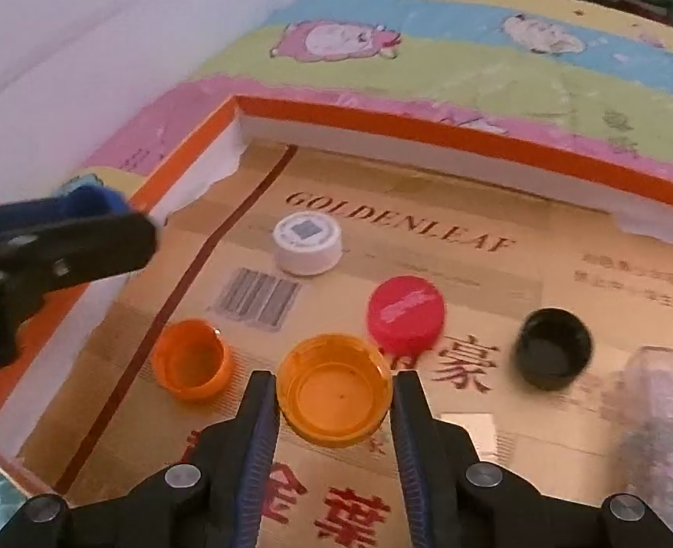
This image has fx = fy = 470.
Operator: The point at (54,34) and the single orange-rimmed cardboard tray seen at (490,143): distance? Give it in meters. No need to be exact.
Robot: roughly 0.28 m
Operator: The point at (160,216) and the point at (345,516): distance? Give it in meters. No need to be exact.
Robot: roughly 0.17 m
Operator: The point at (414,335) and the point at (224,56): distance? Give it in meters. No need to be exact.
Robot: roughly 0.34 m
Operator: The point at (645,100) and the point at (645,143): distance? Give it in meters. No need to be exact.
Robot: roughly 0.08 m
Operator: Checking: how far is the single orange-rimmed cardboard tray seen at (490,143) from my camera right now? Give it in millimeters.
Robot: Maybe 223 mm.
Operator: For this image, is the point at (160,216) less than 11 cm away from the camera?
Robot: No
